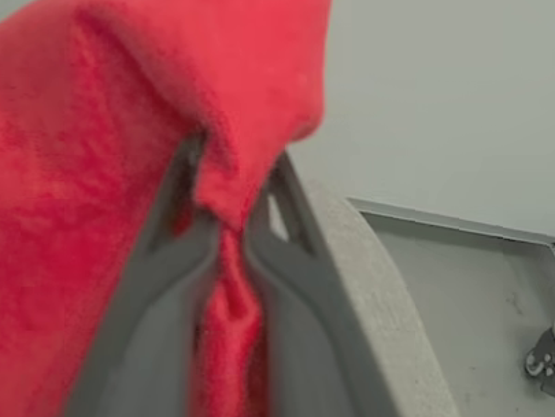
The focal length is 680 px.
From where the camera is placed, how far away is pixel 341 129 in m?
0.650

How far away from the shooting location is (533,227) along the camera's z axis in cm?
88.9

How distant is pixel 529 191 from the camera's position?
80.9 centimetres

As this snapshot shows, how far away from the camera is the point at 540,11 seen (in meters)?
0.559

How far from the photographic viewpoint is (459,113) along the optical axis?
65.7 centimetres

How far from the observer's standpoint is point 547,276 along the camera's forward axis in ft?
2.640

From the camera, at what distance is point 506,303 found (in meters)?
0.789

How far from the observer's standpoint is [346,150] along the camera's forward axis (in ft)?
2.232
